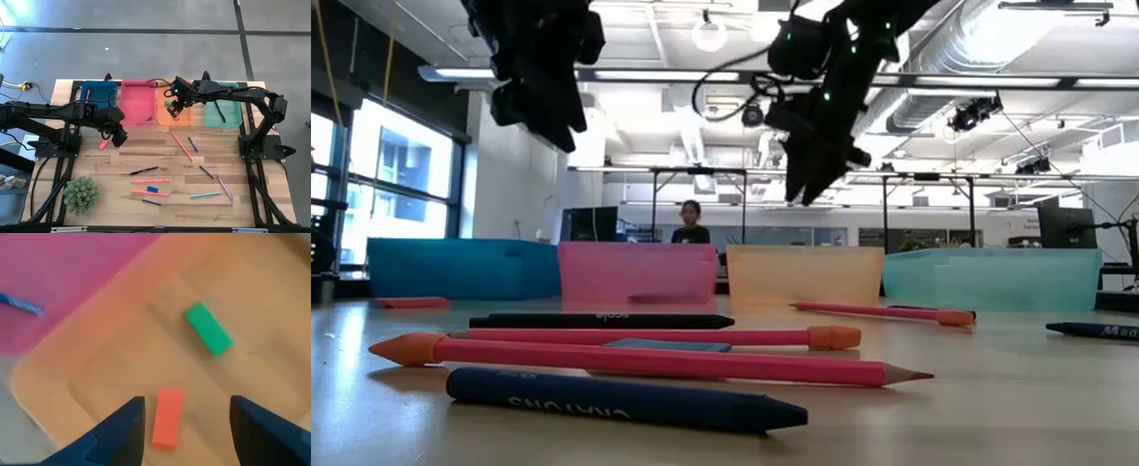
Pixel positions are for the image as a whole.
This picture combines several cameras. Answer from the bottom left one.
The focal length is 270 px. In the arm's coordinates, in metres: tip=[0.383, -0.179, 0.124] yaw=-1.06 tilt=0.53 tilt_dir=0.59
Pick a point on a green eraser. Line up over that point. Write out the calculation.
Green eraser: pixel (209, 328)
Where the gripper would land: (184, 407)
Gap right in the image ≈ 0.022 m
Gap up in the image ≈ 0.068 m
Image right, in the arm's axes = (cos(yaw), sin(yaw)) = (cos(-1.06), sin(-1.06)) = (0.489, -0.872)
Image up, in the arm's axes = (-sin(yaw), cos(yaw)) = (0.872, 0.489)
Move = gap right × image right + gap up × image up = 0.022 × (0.489, -0.872) + 0.068 × (0.872, 0.489) = (0.070, 0.014) m
Goal = tip + move = (0.383, -0.179) + (0.070, 0.014) = (0.453, -0.165) m
Distance to move = √(0.070² + 0.014²) = 0.071 m
Lined up already (within 0.02 m)? 0.071 ≥ 0.02, so no
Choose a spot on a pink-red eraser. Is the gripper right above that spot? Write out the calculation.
Pink-red eraser: pixel (167, 418)
Where the gripper would land: (184, 407)
Gap right in the image ≈ -0.014 m
Gap up in the image ≈ -0.008 m
Image right, in the arm's axes = (cos(yaw), sin(yaw)) = (cos(-1.06), sin(-1.06)) = (0.489, -0.872)
Image up, in the arm's axes = (-sin(yaw), cos(yaw)) = (0.872, 0.489)
Move = gap right × image right + gap up × image up = -0.014 × (0.489, -0.872) + (-0.008) × (0.872, 0.489) = (-0.014, 0.008) m
Goal = tip + move = (0.383, -0.179) + (-0.014, 0.008) = (0.369, -0.171) m
Distance to move = √((-0.014)² + 0.008²) = 0.016 m
Lined up (within 0.02 m)? 0.016 < 0.02, so yes
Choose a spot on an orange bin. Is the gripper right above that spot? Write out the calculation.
Orange bin: pixel (286, 368)
Where the gripper would land: (184, 407)
Gap right in the image ≈ 0.090 m
Gap up in the image ≈ 0.034 m
Image right, in the arm's axes = (cos(yaw), sin(yaw)) = (cos(-1.06), sin(-1.06)) = (0.489, -0.872)
Image up, in the arm's axes = (-sin(yaw), cos(yaw)) = (0.872, 0.489)
Move = gap right × image right + gap up × image up = 0.090 × (0.489, -0.872) + 0.034 × (0.872, 0.489) = (0.074, -0.062) m
Goal = tip + move = (0.383, -0.179) + (0.074, -0.062) = (0.457, -0.241) m
Distance to move = √(0.074² + (-0.062)²) = 0.097 m
Lined up (within 0.02 m)? 0.097 ≥ 0.02, so no
